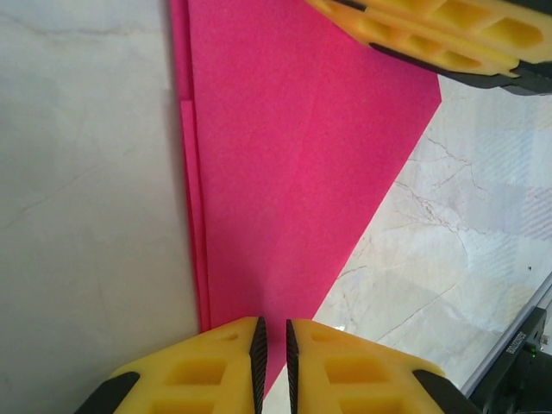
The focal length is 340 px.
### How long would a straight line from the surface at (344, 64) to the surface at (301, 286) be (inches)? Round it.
3

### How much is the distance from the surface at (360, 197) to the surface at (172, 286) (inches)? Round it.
3

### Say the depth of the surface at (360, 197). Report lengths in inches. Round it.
4

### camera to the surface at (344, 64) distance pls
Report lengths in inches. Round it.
4

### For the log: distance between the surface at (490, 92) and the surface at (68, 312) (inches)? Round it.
8

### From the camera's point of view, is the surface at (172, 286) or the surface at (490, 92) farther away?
surface at (490, 92)

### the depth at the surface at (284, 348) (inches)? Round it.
4

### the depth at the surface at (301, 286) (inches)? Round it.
4

